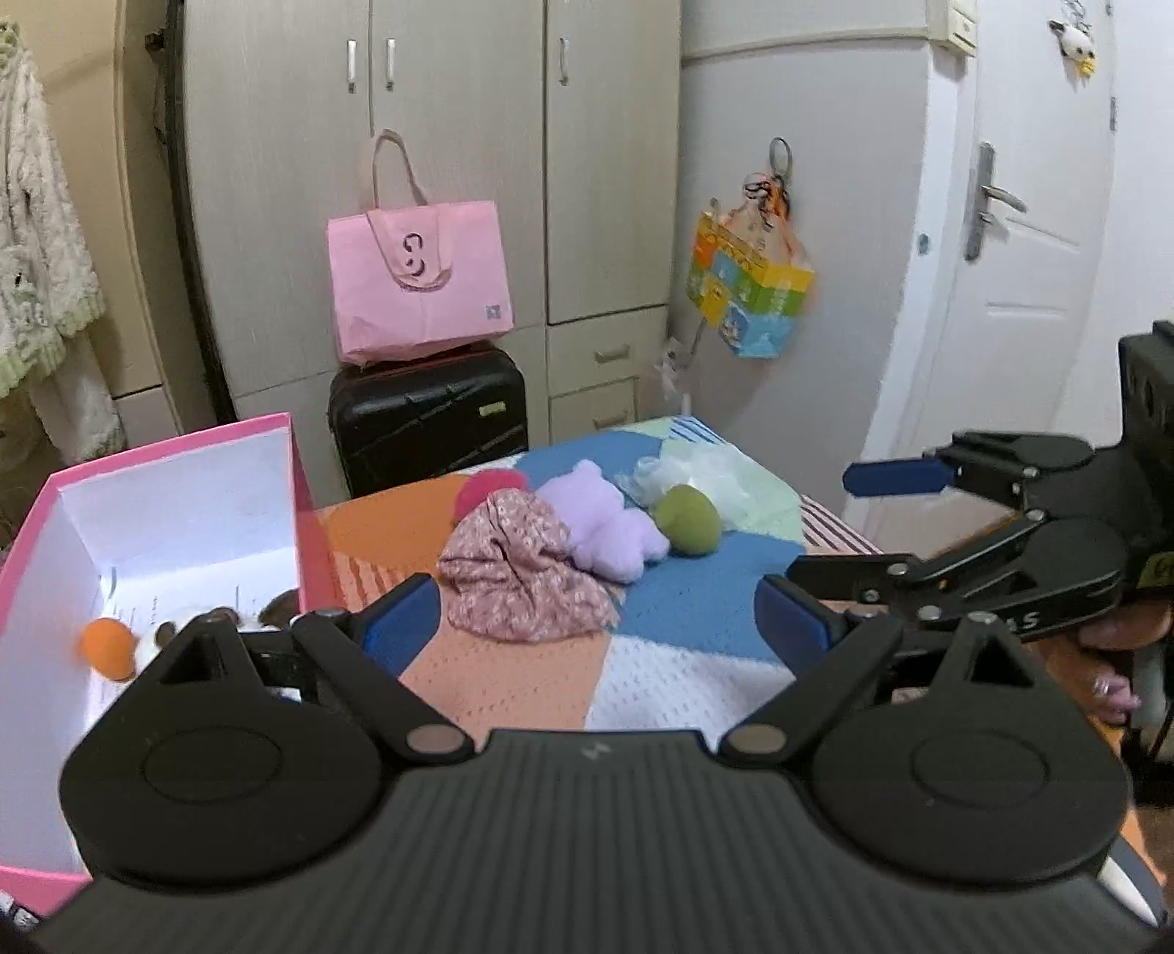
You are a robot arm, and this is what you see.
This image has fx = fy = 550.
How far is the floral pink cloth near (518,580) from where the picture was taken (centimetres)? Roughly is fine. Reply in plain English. Along the camera's viewing axis, the floral pink cloth near (518,580) is 32 centimetres out.
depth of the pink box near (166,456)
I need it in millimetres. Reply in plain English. Seen from the camera, the pink box near (166,456) lies at a depth of 283 millimetres.
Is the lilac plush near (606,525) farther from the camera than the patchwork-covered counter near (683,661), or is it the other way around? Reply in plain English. Comparing the patchwork-covered counter near (683,661) and the lilac plush near (606,525), the more distant object is the lilac plush.
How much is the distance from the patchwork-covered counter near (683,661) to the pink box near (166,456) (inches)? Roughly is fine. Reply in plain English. The distance from the patchwork-covered counter near (683,661) to the pink box near (166,456) is 14 inches.
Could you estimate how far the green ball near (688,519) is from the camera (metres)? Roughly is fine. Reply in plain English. The camera is separated from the green ball near (688,519) by 0.36 metres.
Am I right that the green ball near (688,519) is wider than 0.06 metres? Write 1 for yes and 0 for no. 0
